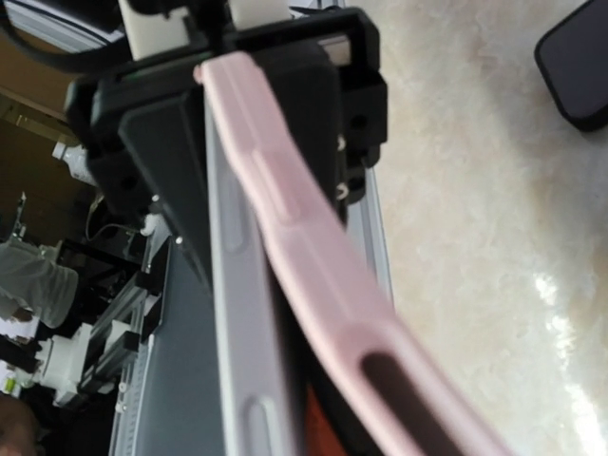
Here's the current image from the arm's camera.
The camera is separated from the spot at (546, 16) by 27.4 centimeters.
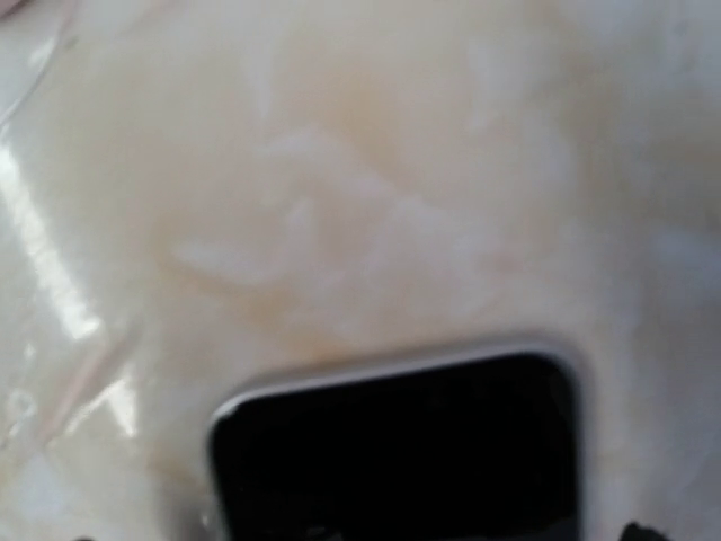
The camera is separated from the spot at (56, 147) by 10.1 centimeters.
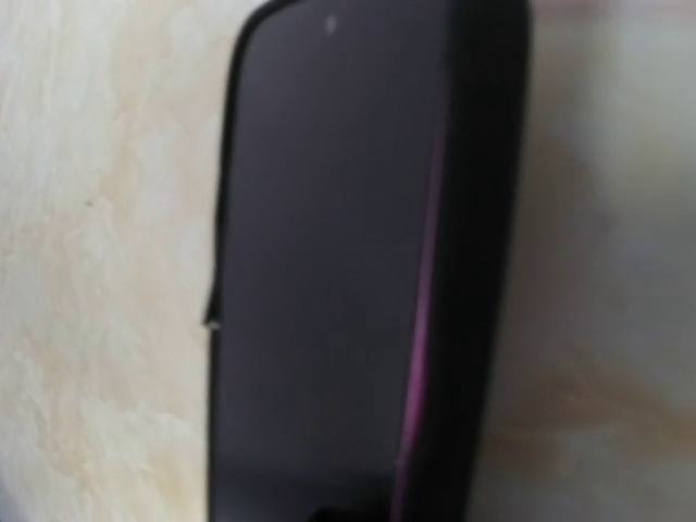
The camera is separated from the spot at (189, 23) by 14.3 centimeters.
